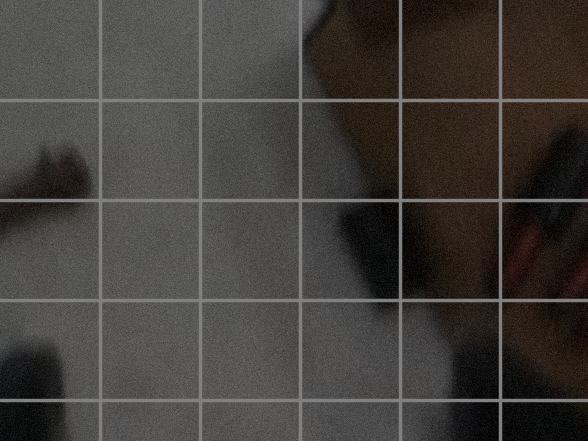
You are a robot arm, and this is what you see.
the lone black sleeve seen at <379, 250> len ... 3cm
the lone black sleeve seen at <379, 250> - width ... 2cm
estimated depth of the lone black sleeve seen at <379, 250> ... 29cm
